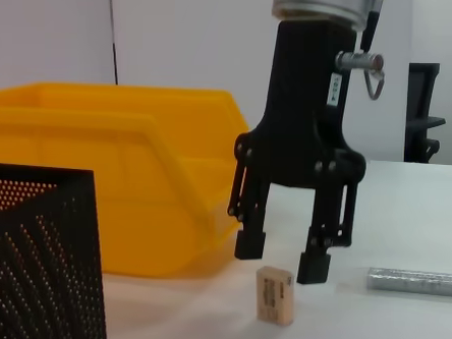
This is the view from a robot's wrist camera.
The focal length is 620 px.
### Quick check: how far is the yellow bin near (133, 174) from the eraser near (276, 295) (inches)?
The distance is about 5.1 inches.

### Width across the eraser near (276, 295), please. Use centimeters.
Around 2.3 centimeters, I'd say.

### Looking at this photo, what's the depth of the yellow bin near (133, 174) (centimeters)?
Roughly 41.7 centimeters.

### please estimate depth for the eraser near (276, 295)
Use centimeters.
Looks like 37.5 centimeters.

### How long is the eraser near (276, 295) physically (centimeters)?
It comes to about 3.6 centimeters.

